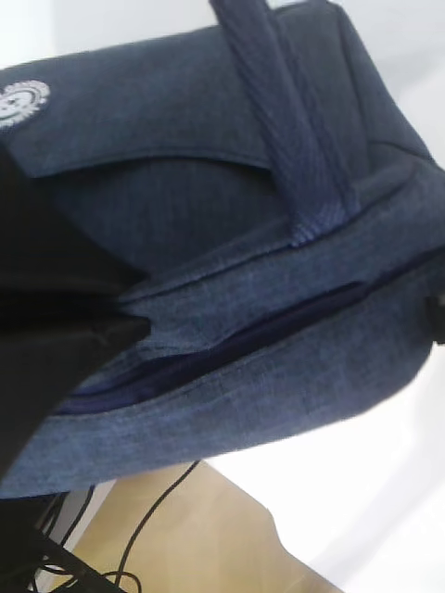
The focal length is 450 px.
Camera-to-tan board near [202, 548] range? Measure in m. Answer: The camera sees the tan board near [202, 548] at a depth of 1.323 m.
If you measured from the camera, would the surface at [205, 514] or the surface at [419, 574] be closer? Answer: Of the surface at [205, 514] and the surface at [419, 574], the one in front from the camera's view is the surface at [419, 574].
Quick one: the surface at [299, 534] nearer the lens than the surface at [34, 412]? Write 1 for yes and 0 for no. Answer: 0
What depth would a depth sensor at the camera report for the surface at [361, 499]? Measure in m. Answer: Relative to the camera, the surface at [361, 499] sits at a depth of 0.457 m.
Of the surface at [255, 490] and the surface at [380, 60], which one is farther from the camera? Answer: As for the surface at [380, 60] and the surface at [255, 490], the farther away is the surface at [255, 490].
